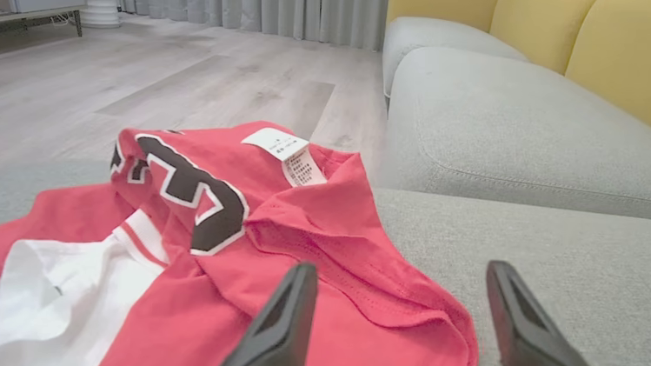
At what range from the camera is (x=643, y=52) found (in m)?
1.015

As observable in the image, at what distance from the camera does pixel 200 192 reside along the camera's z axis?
23.0 cm

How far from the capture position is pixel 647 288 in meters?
0.243

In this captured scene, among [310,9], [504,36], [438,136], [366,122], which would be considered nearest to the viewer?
[438,136]

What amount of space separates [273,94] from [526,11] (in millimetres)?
1226

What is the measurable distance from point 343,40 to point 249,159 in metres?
3.527

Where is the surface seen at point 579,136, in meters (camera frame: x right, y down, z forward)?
(0.401, -0.077, 0.632)

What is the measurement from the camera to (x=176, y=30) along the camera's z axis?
3.238 m

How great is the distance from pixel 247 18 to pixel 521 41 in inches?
91.32

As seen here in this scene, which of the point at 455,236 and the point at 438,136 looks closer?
the point at 455,236

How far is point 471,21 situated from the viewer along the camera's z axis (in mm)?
2580

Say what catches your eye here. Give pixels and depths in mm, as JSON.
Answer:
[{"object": "seat", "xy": [468, 246], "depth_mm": 286}]

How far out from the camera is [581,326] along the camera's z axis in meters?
0.209

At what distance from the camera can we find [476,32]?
2168 mm

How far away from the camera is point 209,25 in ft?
11.959

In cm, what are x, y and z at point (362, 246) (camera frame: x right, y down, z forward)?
(2.0, 3.5, 23.3)

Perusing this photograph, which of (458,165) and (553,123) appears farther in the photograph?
(553,123)

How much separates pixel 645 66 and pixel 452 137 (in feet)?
2.522
